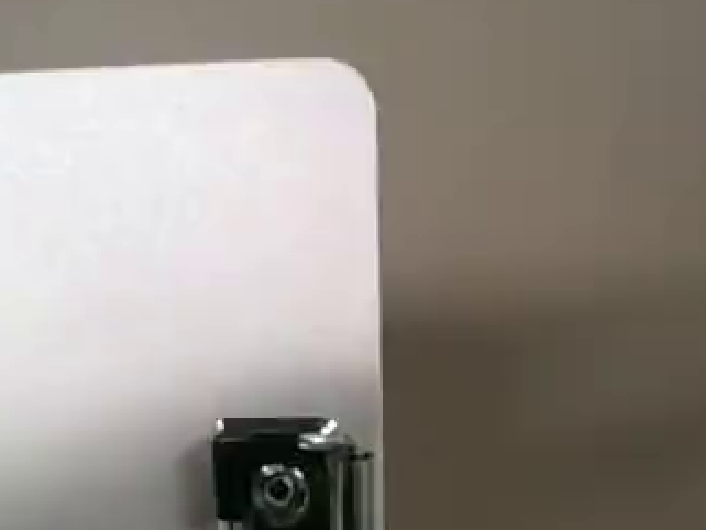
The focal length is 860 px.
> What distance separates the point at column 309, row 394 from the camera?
151 mm.
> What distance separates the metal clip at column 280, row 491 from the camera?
140 mm.
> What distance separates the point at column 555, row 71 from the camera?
541 mm.
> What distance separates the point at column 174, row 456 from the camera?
152 mm.
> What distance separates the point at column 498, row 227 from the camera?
542 mm.
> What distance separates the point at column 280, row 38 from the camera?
540 mm.
